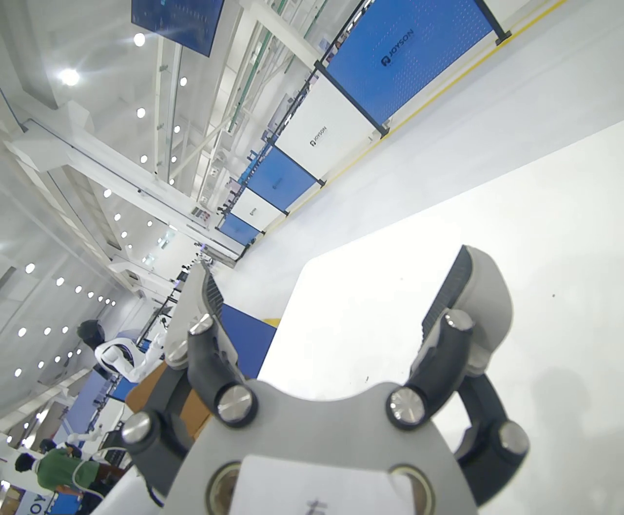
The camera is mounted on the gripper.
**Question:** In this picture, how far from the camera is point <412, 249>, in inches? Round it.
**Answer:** I'd say 21 in.

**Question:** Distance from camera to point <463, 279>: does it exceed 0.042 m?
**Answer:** Yep.

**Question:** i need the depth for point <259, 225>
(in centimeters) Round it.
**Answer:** The depth is 575 cm.

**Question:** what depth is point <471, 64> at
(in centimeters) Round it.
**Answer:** Somewhere near 225 cm.

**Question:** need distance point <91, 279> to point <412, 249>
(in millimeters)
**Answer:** 7502 mm or so.

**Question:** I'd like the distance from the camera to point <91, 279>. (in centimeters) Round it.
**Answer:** That's 532 cm.

